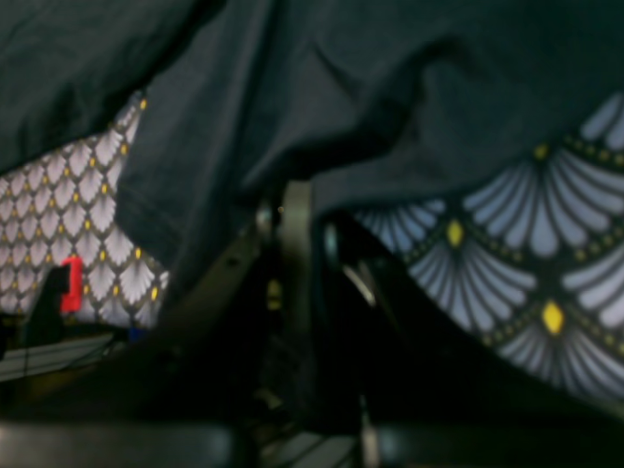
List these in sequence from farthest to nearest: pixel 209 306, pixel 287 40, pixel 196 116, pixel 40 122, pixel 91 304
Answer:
pixel 40 122 → pixel 91 304 → pixel 196 116 → pixel 287 40 → pixel 209 306

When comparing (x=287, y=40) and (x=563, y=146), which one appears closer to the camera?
(x=563, y=146)

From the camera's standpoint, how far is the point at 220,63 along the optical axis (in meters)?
0.154

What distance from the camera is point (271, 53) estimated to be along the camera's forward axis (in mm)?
133

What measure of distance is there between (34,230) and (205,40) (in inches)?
9.06

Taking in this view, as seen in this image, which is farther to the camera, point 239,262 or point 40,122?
point 40,122

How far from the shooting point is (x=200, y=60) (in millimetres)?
167

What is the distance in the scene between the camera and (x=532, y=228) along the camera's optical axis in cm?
8.6

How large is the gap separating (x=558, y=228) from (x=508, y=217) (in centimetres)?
1.1

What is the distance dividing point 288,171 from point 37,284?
0.832ft

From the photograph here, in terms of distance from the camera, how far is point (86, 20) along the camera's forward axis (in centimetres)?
24.4

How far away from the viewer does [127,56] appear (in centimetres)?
19.9

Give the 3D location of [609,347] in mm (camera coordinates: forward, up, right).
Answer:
(77, -25, 64)

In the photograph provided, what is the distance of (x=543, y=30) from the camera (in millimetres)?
86

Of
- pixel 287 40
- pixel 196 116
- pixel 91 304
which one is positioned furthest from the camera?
pixel 91 304

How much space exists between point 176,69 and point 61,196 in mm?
153

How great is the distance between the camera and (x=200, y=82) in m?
0.161

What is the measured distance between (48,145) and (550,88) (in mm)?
329

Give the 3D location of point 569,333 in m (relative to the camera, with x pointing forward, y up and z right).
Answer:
(0.081, -0.023, 0.058)

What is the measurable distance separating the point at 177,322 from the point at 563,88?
0.326 ft

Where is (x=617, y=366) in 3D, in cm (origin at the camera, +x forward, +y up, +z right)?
(7.6, -2.8, 6.5)

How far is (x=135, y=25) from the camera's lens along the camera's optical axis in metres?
0.194
